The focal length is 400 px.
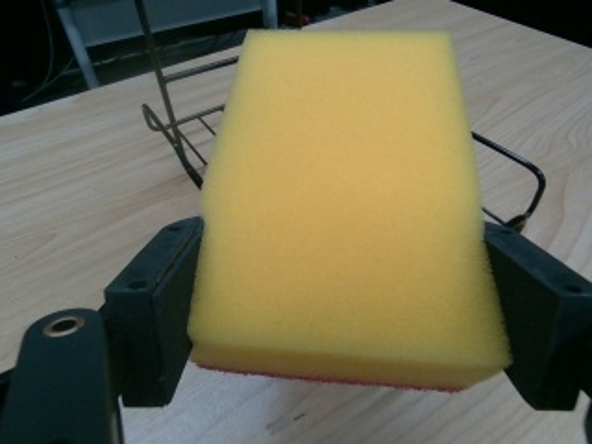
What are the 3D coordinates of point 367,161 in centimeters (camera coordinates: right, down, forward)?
(1.6, -1.3, 8.9)

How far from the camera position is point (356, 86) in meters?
0.102

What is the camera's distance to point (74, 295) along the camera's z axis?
22.2 centimetres

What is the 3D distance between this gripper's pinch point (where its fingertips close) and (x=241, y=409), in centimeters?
10.6

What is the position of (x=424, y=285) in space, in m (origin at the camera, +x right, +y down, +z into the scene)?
(0.024, 0.012, 0.076)

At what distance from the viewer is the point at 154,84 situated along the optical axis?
0.387 m

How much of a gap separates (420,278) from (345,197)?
23mm

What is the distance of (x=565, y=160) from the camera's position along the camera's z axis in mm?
294

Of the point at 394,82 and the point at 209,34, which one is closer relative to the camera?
the point at 394,82

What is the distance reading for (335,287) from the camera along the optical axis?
0.076 meters

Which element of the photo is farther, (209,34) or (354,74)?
(209,34)

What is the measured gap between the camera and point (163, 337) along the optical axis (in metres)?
0.068

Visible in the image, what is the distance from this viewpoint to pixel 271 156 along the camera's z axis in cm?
9.2

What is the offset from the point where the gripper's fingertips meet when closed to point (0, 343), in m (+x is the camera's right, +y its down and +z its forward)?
(-0.160, 0.054, 0.090)

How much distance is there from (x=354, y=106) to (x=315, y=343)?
58 mm

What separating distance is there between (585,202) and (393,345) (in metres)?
0.262

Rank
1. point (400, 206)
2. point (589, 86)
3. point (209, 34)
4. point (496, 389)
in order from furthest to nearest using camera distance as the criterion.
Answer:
point (209, 34) → point (589, 86) → point (496, 389) → point (400, 206)

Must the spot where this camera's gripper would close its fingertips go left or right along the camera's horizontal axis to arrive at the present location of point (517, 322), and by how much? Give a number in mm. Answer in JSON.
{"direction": "right", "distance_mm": 30}

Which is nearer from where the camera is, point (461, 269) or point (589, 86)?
point (461, 269)

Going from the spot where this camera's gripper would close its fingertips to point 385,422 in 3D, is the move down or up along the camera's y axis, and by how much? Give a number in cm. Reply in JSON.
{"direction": "down", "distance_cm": 7.9}

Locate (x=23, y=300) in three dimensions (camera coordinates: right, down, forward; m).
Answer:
(-0.151, 0.043, 0.220)

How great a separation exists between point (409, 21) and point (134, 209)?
40.1 cm

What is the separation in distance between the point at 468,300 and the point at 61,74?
1.989 metres

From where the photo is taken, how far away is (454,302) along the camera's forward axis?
0.074 metres

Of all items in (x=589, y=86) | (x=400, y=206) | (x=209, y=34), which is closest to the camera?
(x=400, y=206)

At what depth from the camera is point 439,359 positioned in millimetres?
70

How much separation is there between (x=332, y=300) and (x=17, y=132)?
366 millimetres
